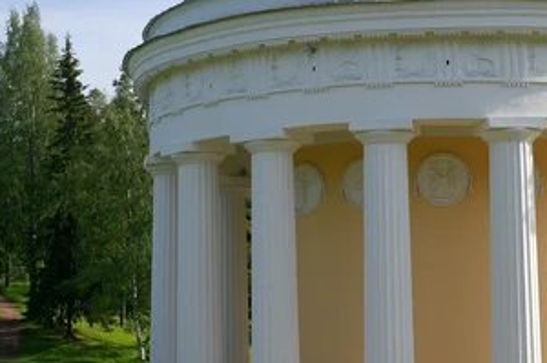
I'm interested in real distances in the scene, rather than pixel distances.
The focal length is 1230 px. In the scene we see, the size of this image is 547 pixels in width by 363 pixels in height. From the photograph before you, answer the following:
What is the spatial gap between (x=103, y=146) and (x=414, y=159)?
36.8 meters

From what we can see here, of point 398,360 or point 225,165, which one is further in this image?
point 225,165

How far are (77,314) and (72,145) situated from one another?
9289 millimetres

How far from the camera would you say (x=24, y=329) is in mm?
66156

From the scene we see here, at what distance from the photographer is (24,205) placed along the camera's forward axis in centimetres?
6989

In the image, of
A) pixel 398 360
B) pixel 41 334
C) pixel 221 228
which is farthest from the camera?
pixel 41 334

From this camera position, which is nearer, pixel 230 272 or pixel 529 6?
pixel 529 6

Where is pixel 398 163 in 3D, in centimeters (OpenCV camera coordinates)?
(214, -31, 2092)

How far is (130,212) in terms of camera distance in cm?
5696

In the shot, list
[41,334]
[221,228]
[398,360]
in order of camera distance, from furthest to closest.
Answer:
[41,334], [221,228], [398,360]

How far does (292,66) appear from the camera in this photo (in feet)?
71.0

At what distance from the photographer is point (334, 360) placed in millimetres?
23831

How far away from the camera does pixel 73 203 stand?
60.0m

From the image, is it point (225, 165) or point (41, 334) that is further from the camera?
point (41, 334)

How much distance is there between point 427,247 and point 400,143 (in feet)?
10.0

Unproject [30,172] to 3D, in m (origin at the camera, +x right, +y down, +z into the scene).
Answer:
(-14.40, -0.53, 73.34)

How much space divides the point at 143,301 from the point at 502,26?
3709cm

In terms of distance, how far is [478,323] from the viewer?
2290 centimetres

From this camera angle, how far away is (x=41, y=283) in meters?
64.6

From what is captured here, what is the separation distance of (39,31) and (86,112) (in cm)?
1434

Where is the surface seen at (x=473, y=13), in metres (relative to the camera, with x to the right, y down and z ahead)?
(3.37, -2.83, 20.64)

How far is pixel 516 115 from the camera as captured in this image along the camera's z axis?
20.8 meters

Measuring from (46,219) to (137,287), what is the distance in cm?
1351
